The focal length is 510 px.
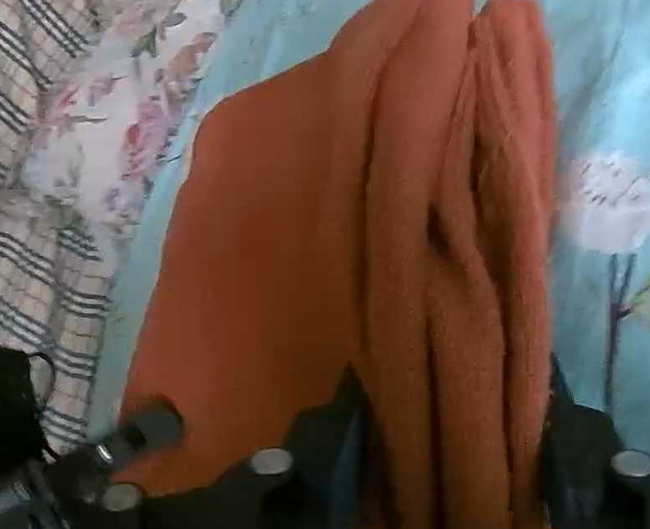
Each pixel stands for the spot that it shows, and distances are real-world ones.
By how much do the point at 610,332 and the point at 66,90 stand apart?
2.242 feet

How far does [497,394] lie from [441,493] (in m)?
0.023

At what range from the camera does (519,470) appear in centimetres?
8.6

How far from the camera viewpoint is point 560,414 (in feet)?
0.282

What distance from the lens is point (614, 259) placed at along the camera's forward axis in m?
0.110

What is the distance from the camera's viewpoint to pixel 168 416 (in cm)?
18.6

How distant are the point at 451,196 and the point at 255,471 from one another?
67mm

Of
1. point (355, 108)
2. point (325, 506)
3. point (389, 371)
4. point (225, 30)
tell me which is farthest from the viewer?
point (225, 30)

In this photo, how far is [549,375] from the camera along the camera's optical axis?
0.297ft

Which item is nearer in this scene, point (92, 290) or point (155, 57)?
point (155, 57)

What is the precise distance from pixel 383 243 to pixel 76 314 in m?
0.611

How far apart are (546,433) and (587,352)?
0.035 meters

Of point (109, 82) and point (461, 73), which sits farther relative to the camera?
point (109, 82)

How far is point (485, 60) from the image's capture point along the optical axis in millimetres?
114

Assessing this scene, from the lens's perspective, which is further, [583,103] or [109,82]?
[109,82]

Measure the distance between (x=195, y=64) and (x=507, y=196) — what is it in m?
0.538

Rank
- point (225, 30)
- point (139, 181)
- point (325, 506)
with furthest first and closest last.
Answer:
point (139, 181) > point (225, 30) > point (325, 506)

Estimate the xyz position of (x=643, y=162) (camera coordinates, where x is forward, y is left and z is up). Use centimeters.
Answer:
(11.2, -8.2, 2.7)

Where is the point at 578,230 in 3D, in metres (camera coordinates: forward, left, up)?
(0.120, -0.065, 0.009)

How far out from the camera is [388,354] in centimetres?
9.9

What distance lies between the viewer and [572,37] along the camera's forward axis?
14.1 centimetres

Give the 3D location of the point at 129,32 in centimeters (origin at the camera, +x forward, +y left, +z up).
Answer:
(57.7, 26.6, 28.4)

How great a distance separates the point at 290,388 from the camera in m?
0.151
